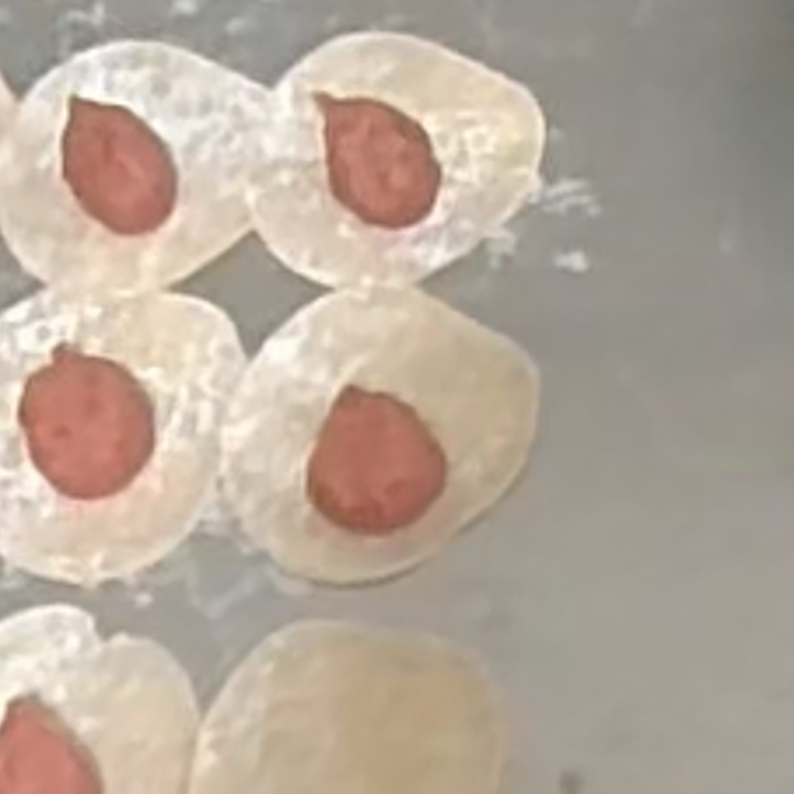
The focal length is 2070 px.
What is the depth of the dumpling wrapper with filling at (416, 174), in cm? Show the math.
Edge pixels: (256, 158), (544, 158)
Real size: about 8.2 cm
Size in the image = 544 - 256 = 288 px
Distance = focal length * real size / size in the image = 2070 * 8.2 / 288 = 58.9 cm
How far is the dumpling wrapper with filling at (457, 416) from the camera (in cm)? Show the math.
Edge pixels: (222, 432), (537, 432)
Real size: about 8.4 cm
Size in the image = 537 - 222 = 315 px
Distance = focal length * real size / size in the image = 2070 * 8.4 / 315 = 55.2 cm
